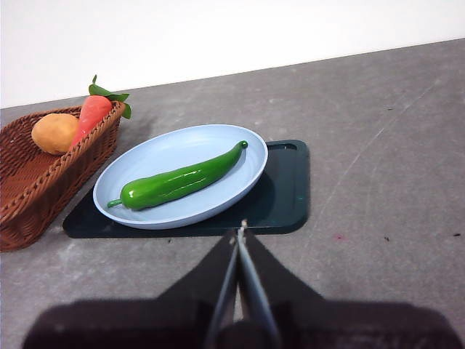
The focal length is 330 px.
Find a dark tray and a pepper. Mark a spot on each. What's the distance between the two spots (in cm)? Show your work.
Dark tray: pixel (285, 190), depth ≈ 34.4 cm
Pepper: pixel (179, 179), depth ≈ 35.0 cm
Offset across the image ≈ 11.2 cm
Depth offset = 35.0 − 34.4 = 0.6 cm
Distance = √(offset across the image² + depth offset²) = √(11.2² + 0.6²) = 11.2 cm
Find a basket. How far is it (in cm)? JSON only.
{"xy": [32, 185], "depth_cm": 32.6}
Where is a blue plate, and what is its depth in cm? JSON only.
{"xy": [152, 157], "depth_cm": 43.6}
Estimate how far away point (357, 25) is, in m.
0.657
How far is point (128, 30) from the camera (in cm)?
71.2
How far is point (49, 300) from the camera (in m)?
0.281
